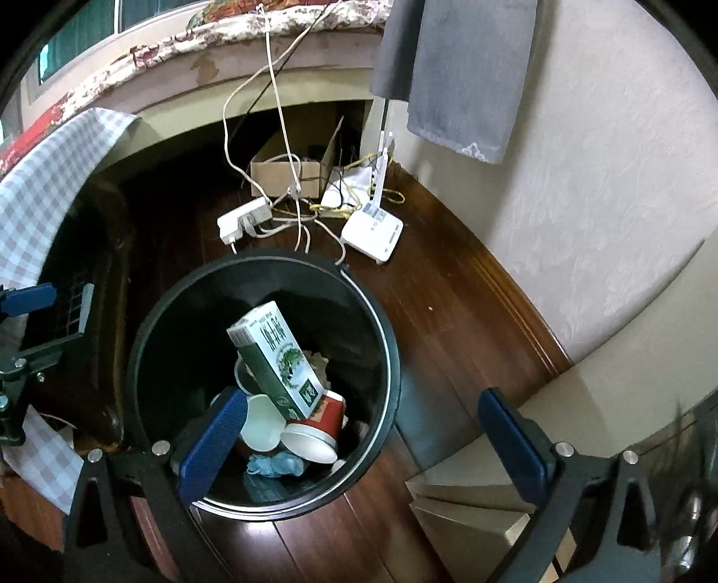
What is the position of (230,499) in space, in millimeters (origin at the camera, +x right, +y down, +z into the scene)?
(-92, 133, 143)

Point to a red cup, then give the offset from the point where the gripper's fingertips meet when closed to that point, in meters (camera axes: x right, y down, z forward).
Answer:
(321, 426), offset (-0.048, 0.098, 0.165)

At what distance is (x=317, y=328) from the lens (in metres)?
0.332

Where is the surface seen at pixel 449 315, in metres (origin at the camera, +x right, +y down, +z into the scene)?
(0.172, 0.011, 0.525)

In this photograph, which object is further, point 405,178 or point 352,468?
point 405,178

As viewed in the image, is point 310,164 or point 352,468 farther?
point 310,164

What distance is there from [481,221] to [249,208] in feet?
1.705

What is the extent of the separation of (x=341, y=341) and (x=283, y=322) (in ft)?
0.227

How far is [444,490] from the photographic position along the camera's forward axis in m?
0.238

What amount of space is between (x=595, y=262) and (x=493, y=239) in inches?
9.09

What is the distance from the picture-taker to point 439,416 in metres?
0.418

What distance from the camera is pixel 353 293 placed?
0.770 feet

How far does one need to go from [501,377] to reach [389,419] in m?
0.370

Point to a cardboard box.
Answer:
(287,168)

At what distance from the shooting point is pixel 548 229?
0.376m

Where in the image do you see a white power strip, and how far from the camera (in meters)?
(245, 220), 0.572 meters

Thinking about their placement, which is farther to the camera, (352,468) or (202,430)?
(352,468)

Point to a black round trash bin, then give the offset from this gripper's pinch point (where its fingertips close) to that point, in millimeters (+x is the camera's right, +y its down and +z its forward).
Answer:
(391, 359), offset (21, 1, 74)

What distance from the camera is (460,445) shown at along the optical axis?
1.285 ft

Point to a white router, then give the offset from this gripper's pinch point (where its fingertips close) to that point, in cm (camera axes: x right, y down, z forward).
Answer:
(373,233), offset (2.3, -20.0, 45.2)

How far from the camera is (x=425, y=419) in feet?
1.364

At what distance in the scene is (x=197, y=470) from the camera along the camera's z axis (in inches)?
2.43
